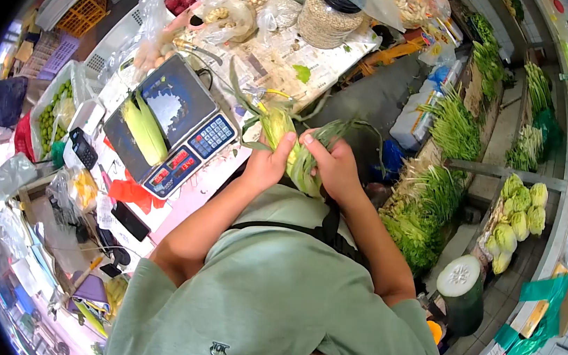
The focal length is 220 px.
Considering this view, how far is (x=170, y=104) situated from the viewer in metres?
0.499

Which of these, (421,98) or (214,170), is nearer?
(214,170)

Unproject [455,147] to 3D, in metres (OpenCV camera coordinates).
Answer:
(1.071, -0.199, 1.026)

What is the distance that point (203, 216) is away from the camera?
37.0 cm

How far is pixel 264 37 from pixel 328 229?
63.5cm

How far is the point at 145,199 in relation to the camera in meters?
0.604

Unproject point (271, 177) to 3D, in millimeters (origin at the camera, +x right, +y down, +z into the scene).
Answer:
(-22, 0, 382)

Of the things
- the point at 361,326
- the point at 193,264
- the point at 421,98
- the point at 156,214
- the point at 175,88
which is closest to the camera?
the point at 361,326

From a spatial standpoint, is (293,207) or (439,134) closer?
(293,207)

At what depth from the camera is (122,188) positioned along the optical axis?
1.741ft

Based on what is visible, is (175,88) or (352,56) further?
(352,56)

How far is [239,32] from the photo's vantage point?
0.512 metres

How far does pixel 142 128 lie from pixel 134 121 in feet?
0.109

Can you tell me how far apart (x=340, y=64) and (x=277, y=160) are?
51.6 cm

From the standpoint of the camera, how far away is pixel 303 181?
0.408m

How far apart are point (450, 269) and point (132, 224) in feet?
3.833

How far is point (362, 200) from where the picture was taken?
1.156 feet

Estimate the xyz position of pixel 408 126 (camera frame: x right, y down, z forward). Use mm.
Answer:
(912, -385, 1360)

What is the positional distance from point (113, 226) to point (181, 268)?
523 mm

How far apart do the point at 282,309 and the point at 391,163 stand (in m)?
1.571

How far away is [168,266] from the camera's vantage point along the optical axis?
1.053 feet

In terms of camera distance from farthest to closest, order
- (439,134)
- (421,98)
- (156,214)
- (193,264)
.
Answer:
(421,98) → (439,134) → (156,214) → (193,264)

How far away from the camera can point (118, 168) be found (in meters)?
0.583
